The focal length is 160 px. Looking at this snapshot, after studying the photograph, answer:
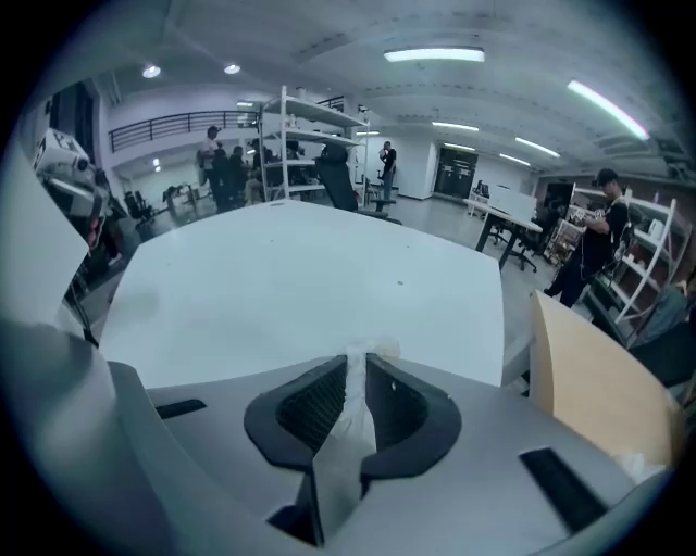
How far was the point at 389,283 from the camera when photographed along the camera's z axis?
0.202 m

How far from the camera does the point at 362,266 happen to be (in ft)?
0.758

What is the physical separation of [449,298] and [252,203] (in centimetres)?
356.1

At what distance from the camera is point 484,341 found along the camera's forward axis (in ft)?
0.437

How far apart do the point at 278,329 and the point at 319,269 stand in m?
0.102

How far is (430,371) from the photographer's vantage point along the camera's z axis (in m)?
0.122

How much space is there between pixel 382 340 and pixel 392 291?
0.228ft

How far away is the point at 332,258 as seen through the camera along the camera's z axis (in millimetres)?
244

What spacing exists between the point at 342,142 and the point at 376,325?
11.433 feet

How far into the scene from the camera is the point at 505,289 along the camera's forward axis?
145.5 centimetres

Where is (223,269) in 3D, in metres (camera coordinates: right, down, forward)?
(-0.202, -0.012, 0.210)

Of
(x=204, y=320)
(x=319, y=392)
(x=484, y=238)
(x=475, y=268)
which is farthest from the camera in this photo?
(x=484, y=238)

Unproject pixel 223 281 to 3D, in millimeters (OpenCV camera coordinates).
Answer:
(-180, 6, 187)

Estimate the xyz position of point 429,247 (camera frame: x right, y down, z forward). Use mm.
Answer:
(142, -60, 304)

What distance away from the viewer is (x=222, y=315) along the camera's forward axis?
5.64 inches

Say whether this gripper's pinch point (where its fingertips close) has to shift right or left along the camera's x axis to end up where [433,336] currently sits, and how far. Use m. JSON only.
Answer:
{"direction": "right", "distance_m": 0.079}

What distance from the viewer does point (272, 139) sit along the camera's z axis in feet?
5.788

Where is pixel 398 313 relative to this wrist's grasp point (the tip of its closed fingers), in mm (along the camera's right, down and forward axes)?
(50, -16, 57)

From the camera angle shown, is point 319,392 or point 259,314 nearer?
point 319,392

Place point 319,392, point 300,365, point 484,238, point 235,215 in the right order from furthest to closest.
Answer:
point 484,238, point 235,215, point 300,365, point 319,392

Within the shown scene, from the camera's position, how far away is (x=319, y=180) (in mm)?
2409

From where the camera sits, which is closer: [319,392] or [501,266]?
[319,392]

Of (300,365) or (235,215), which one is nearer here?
(300,365)

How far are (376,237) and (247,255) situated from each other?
0.795ft

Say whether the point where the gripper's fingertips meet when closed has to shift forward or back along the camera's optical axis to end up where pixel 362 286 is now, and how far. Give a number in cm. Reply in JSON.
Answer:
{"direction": "forward", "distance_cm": 8.9}

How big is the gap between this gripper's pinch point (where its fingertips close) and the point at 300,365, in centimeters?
3.9

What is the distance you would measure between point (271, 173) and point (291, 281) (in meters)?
2.780
